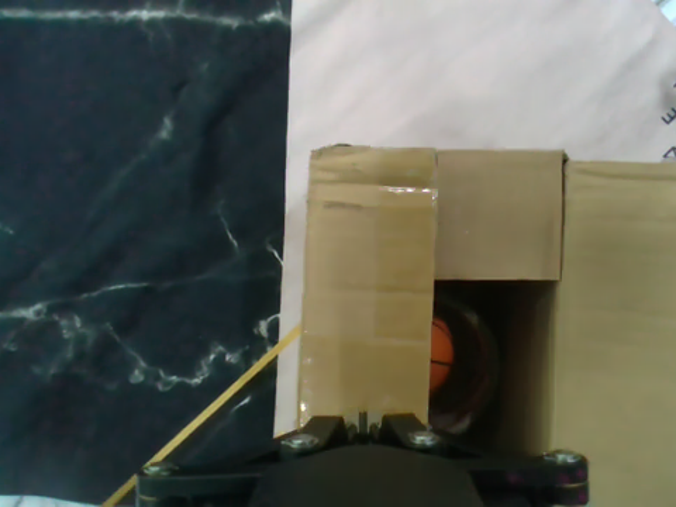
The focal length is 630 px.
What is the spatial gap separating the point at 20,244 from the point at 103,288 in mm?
57

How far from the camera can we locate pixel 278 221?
0.411m

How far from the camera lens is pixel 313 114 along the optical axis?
1.349 ft

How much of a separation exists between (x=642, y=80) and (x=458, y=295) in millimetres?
203

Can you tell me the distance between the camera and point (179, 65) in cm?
41.0

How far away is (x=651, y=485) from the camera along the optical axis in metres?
0.251

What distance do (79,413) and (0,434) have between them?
48 mm

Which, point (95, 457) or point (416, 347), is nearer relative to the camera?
point (416, 347)

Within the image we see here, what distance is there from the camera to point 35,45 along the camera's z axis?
40.8 centimetres

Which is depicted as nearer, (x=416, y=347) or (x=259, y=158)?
(x=416, y=347)

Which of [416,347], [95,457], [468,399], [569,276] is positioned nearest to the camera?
[416,347]

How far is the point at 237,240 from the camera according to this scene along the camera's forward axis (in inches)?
16.12

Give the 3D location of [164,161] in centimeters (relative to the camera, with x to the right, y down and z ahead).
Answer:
(-10.9, -5.8, 40.9)

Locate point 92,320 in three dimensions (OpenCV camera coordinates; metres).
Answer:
(-0.152, 0.042, 0.407)

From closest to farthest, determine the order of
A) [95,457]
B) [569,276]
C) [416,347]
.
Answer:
[416,347] < [569,276] < [95,457]

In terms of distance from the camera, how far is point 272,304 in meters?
0.411

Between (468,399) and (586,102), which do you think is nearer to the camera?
(468,399)

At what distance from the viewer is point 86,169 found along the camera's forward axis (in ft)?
1.340

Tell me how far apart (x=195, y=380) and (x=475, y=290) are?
18.5 centimetres

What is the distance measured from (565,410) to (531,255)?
0.220 feet

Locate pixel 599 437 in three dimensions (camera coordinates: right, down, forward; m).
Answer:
(0.108, 0.076, 0.259)

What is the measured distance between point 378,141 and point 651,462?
24.5cm

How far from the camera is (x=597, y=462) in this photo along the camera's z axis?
259 millimetres
